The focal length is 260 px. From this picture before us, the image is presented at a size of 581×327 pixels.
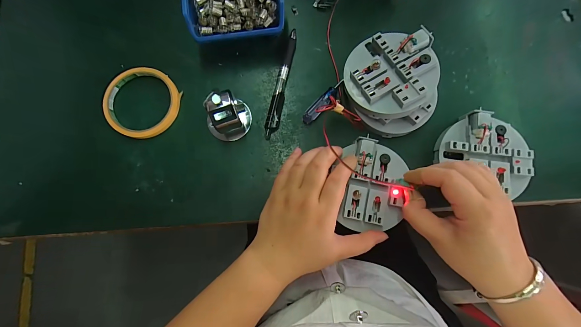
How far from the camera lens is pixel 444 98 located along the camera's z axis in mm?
334

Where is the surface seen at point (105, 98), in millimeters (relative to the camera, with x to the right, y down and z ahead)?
(-231, -81, 327)

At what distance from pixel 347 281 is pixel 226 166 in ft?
0.75

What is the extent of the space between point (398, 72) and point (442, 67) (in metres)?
0.09

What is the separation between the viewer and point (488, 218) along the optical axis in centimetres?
21.7

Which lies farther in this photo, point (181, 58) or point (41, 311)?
point (41, 311)

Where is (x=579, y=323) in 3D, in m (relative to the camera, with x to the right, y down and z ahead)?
(0.263, 0.145, 0.238)

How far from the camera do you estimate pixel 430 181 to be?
250 millimetres

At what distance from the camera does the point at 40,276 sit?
3.217ft

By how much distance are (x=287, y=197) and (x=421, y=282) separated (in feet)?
1.04

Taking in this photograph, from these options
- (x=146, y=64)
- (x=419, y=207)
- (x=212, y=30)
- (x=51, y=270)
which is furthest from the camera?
(x=51, y=270)

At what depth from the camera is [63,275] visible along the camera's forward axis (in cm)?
95.8

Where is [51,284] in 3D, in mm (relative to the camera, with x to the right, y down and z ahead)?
(-889, 449, 971)

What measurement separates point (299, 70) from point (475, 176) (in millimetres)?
232

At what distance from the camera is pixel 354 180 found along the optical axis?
299 mm

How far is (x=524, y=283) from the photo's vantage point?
0.739 ft

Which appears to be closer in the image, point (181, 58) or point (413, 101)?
point (413, 101)

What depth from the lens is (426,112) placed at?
307 mm

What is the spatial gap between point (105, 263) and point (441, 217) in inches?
46.54

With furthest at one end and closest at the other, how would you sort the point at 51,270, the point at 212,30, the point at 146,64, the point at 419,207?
the point at 51,270, the point at 146,64, the point at 212,30, the point at 419,207

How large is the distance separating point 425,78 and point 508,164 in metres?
0.14

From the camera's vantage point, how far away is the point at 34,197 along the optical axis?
0.32 meters

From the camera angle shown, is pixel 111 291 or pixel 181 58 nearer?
pixel 181 58
